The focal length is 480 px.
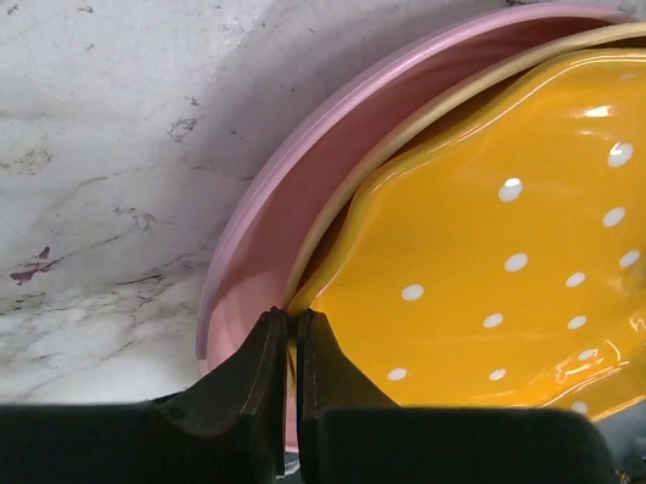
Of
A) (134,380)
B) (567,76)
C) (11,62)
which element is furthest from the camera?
(134,380)

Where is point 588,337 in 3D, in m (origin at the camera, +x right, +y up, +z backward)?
(0.123, -0.044, -0.219)

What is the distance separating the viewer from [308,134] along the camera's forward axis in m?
0.14

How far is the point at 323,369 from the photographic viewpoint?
9.4cm

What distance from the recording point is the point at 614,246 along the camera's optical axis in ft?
0.60

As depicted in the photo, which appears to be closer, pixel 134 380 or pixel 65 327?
pixel 65 327

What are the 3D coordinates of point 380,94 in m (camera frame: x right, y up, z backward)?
(0.017, 0.044, -0.144)

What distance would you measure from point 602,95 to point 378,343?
0.11 meters

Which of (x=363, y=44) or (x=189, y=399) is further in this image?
(x=363, y=44)

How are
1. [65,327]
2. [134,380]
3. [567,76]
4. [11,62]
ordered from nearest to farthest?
[11,62] → [567,76] → [65,327] → [134,380]

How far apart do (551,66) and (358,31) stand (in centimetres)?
5.2

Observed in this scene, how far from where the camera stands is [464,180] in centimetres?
14.8

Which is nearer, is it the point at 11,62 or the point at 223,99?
the point at 11,62

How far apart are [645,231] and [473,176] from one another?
86mm

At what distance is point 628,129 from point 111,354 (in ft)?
0.61

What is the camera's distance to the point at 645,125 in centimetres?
15.1

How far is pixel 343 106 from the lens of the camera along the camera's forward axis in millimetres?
134

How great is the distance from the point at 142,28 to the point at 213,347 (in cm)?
10.2

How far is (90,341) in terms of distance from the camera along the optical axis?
158 mm

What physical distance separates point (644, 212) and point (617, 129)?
0.04 metres

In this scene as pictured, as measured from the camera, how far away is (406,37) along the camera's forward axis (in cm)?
14.0

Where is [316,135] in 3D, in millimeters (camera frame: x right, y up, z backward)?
(-2, 30, -136)

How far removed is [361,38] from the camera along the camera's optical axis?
135mm
